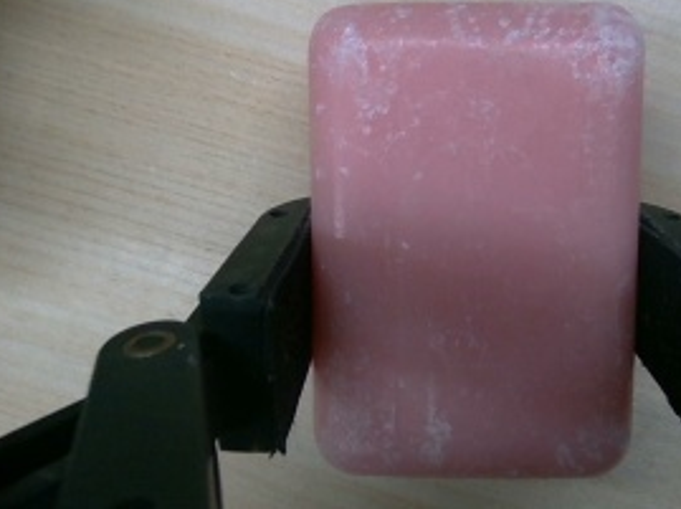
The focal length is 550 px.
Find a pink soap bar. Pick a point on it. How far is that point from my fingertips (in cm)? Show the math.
Where the fingertips would meet: pixel (465, 236), depth ~ 11.2 cm
Pink soap bar: pixel (477, 97), depth ~ 6.7 cm
Ahead = object depth - fingertip depth = 6.7 - 11.2 = -4.5 cm
Right of the fingertips ~ -0.2 cm
Down from the fingertips ~ -2.0 cm
Straight-line distance = sqrt(ahead**2 + right**2 + down**2) = sqrt((-4.5)**2 + (-0.2)**2 + (-2.0)**2) = 4.9 cm
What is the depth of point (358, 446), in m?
0.07
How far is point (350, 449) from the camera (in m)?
0.07
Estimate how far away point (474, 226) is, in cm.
6.9
